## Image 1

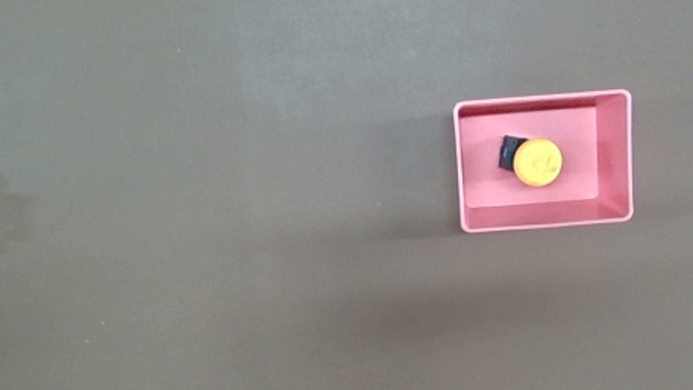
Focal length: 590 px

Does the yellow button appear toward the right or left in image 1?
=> right
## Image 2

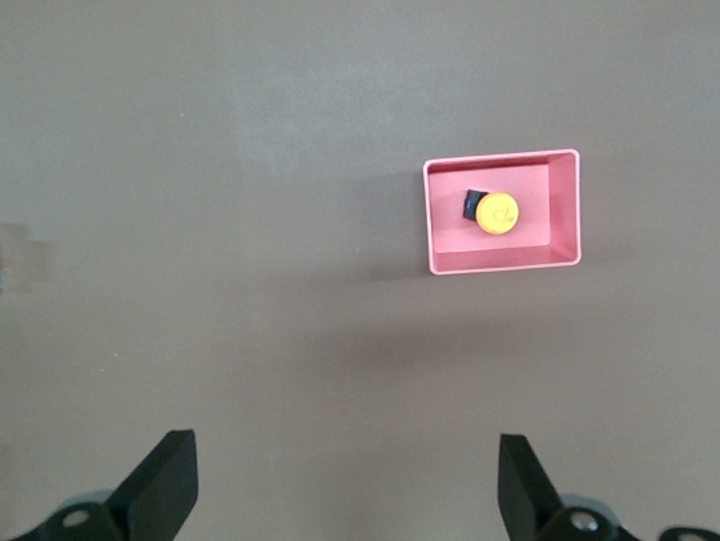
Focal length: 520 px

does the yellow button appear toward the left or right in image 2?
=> right
